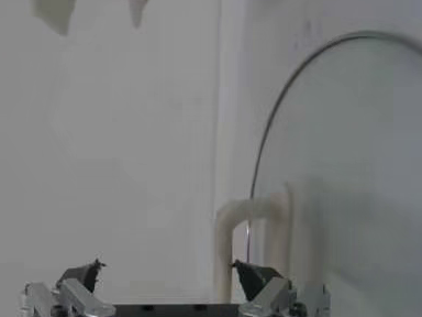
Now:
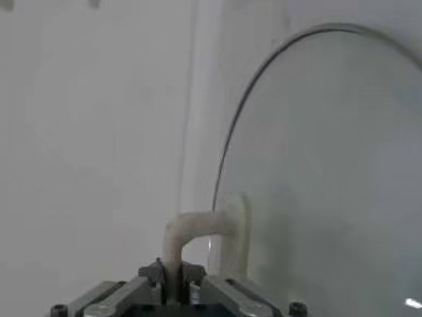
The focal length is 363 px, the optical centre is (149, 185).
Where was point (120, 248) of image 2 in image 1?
[158, 249]
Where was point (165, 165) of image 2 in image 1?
[197, 169]
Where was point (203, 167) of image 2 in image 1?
[235, 167]
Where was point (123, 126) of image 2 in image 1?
[156, 134]
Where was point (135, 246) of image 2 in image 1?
[172, 247]
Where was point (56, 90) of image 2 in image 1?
[93, 105]
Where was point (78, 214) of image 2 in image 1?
[117, 218]
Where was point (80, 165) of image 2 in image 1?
[118, 172]
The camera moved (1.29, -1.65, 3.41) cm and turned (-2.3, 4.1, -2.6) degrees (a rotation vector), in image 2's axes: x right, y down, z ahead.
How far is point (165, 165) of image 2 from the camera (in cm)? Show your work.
In image 1: (197, 169)
Lens distortion: small
Without the rotation = (197, 169) rotated by (2.3, -4.1, 2.6) degrees = (172, 156)
Shift in y = 156 - 165 = -9 px, too small to triangulate
Depth by eye: about 55.4 cm
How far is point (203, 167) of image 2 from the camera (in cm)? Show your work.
In image 1: (235, 167)
Lens distortion: small
Without the rotation = (235, 167) rotated by (2.3, -4.1, 2.6) degrees = (209, 156)
Shift in y = 156 - 167 = -11 px
Pixels from centre = 156 - 185 = -29 px
Depth = (focal length * move down - pixels from centre * move ahead) / shift = (363 * (-1.65) - (-29) * 3.41) / (-11) = (-598.95 - (-98.89)) / (-11) = -500.06 / (-11) = 45.5 cm
